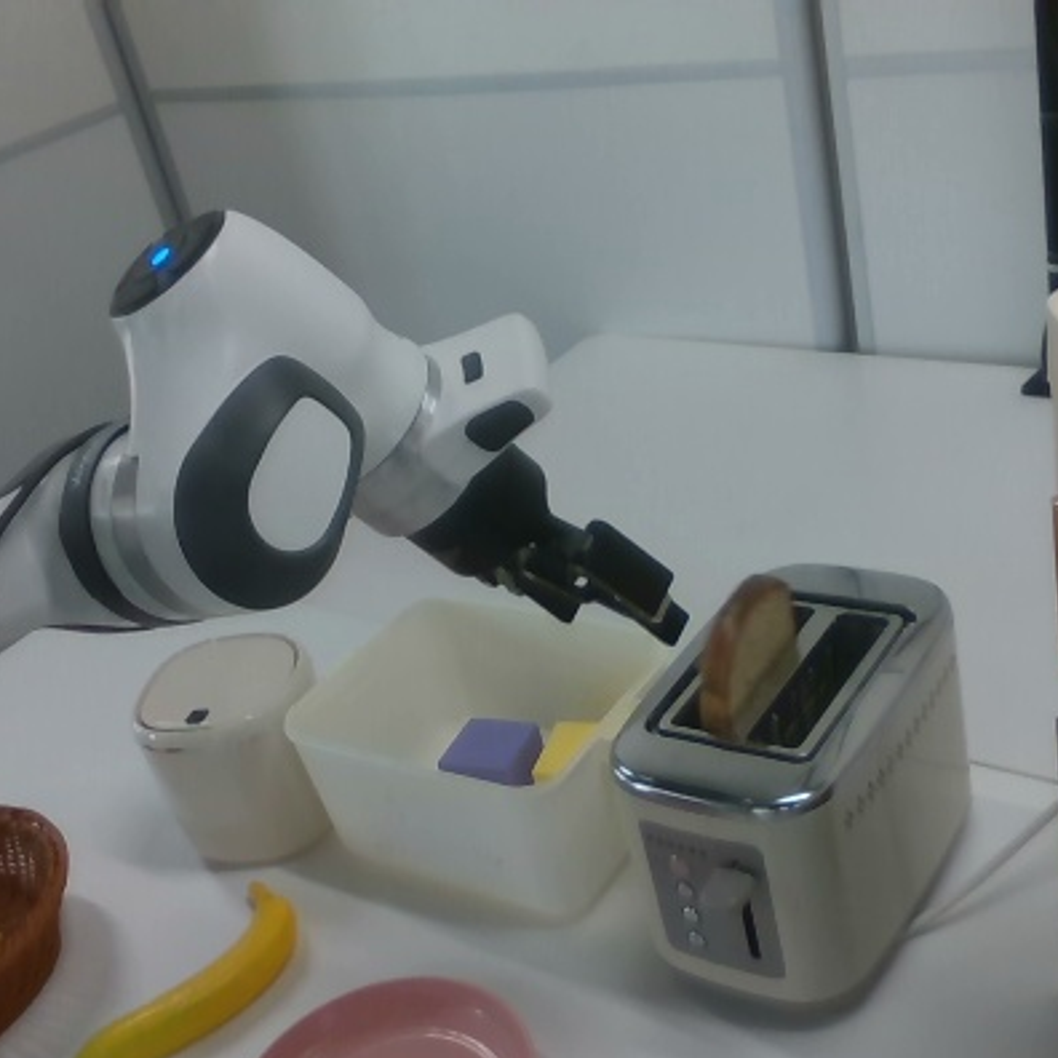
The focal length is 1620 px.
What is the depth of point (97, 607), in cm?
76.6
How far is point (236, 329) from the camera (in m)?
0.712
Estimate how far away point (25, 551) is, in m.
0.754
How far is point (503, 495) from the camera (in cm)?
82.8
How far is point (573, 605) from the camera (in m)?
0.977
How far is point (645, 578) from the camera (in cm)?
87.0
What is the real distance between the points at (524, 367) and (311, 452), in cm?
12.5
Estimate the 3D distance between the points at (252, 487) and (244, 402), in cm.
4.1
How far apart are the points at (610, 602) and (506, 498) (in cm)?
9.0
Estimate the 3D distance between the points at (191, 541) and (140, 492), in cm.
3.6
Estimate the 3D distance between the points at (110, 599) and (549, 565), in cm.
23.5
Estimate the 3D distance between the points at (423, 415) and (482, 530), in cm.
7.6
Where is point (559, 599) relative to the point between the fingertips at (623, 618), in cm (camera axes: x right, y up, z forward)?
-3.7, 1.1, 2.2
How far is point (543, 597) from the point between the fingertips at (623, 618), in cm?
5.0
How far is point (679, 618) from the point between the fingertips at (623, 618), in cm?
5.6
